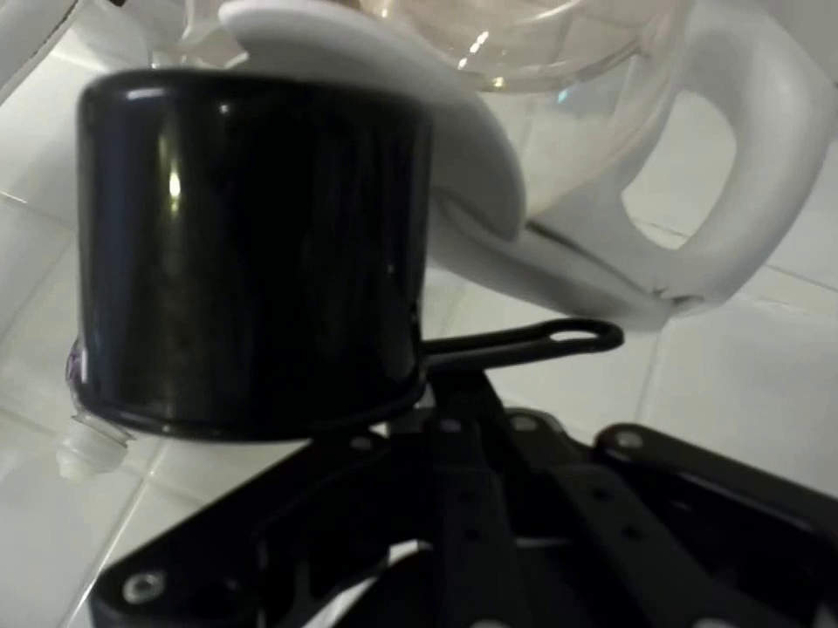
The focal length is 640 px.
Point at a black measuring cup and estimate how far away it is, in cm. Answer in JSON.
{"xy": [253, 262], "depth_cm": 11.1}
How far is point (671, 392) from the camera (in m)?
0.335
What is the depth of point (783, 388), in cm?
33.6
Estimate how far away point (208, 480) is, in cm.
31.7
